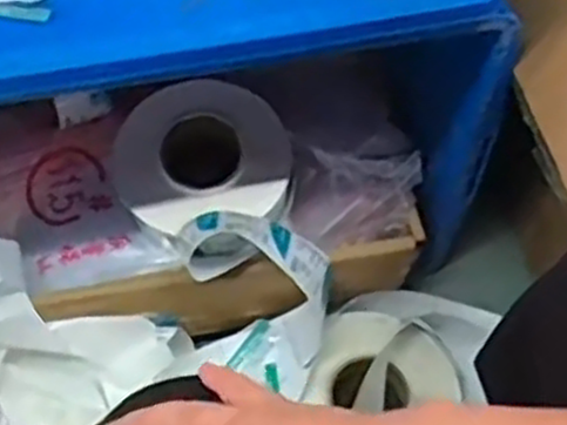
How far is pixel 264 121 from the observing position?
0.93m

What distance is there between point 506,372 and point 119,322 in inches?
16.32

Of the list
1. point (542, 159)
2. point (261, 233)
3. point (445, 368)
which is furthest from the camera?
point (445, 368)

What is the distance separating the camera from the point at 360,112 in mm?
935

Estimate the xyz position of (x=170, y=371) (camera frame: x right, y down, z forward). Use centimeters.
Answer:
(-11.3, 16.0, 88.6)

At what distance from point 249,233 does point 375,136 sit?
212 mm

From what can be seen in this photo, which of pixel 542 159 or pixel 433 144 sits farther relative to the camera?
pixel 433 144

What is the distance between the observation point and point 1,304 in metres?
0.83

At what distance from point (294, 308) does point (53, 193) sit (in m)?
0.29

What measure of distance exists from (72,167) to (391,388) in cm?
41.5

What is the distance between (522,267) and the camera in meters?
1.00

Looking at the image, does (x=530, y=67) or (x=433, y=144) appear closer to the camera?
(x=530, y=67)

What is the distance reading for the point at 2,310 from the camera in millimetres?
835

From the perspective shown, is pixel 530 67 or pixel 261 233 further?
pixel 261 233

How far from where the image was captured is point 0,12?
66.6 cm

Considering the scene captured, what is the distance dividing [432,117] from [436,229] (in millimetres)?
156

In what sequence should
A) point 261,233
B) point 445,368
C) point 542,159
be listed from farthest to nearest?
1. point 445,368
2. point 261,233
3. point 542,159

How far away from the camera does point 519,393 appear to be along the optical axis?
59.1cm

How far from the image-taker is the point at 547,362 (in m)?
0.58

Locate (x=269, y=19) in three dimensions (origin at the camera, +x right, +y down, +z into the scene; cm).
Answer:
(-1.0, -14.5, 66.8)

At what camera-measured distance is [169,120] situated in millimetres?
905

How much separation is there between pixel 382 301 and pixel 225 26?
46.6 cm

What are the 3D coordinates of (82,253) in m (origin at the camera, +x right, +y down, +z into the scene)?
(-0.210, 0.043, 0.931)
